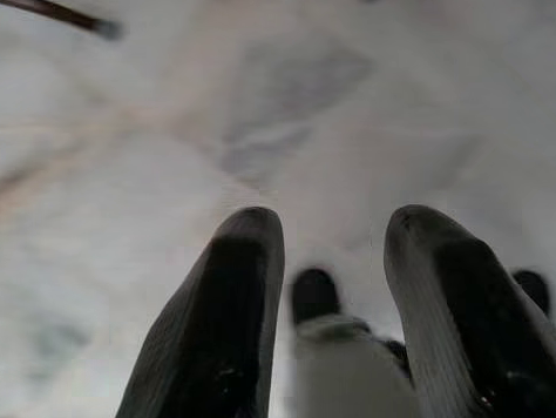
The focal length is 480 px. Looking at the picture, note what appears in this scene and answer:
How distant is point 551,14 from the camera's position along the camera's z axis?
724 mm

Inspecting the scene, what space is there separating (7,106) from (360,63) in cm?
55.7

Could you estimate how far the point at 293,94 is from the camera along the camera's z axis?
70.2cm

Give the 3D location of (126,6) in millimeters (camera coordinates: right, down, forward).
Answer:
(-241, -321, 751)

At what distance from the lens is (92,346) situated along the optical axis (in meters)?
0.694

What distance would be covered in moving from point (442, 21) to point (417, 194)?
27.7 cm

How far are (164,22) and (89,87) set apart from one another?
154mm

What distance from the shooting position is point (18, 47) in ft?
2.512

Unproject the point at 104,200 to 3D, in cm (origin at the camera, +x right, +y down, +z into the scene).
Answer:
(-25.7, -1.3, 72.1)

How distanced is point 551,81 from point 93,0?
74.0 centimetres

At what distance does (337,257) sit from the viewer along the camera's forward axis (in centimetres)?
66.7

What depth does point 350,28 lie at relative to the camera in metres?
0.716

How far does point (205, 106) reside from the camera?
0.711m

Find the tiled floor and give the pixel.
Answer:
(157,85)

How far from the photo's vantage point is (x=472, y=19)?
2.362 ft
